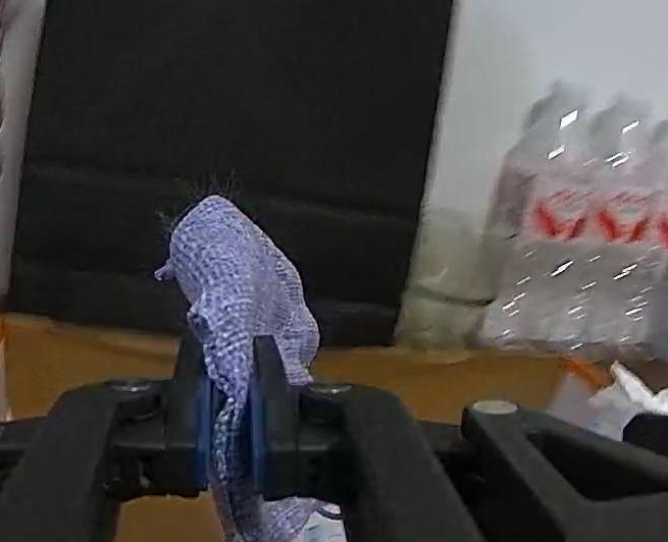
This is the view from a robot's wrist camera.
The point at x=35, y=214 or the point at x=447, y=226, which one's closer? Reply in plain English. The nearer to the camera, of the point at x=447, y=226 and the point at x=35, y=214, is the point at x=35, y=214.
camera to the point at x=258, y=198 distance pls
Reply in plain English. The camera is separated from the point at x=258, y=198 by 0.473 m.
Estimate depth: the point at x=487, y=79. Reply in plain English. The distance between the lens and the point at x=487, y=79 is 0.595 m.
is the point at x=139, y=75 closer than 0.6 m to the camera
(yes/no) Yes.
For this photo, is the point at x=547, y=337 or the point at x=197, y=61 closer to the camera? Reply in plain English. Of the point at x=547, y=337 and the point at x=197, y=61, the camera is closer to the point at x=197, y=61.
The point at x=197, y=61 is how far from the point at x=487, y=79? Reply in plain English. Taking depth into account, the point at x=487, y=79 and the point at x=197, y=61 are 0.260 m apart.
